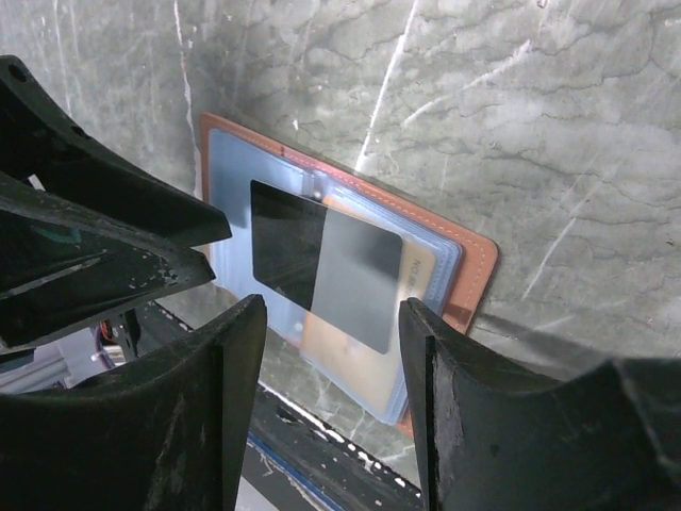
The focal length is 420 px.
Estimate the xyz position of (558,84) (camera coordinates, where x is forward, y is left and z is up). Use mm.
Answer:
(111, -56, 45)

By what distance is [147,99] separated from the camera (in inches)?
9.99

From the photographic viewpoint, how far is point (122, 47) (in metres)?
0.253

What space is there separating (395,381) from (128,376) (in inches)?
4.66

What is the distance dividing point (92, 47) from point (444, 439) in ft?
1.071

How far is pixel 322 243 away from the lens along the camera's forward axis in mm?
178

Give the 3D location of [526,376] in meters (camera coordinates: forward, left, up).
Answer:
(0.075, -0.032, -0.022)

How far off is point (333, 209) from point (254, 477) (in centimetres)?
25.0

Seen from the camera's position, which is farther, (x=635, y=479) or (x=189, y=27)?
(x=189, y=27)

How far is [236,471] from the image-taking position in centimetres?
11.4

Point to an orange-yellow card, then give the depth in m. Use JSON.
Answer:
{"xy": [426, 279], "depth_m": 0.149}

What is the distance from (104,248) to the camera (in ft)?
0.528

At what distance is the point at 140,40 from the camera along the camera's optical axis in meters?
0.237

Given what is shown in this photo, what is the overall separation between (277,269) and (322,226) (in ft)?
0.141

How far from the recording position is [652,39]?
96mm

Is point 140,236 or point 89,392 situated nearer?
point 89,392

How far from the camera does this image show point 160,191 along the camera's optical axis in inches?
7.65

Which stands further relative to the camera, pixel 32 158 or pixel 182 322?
pixel 182 322
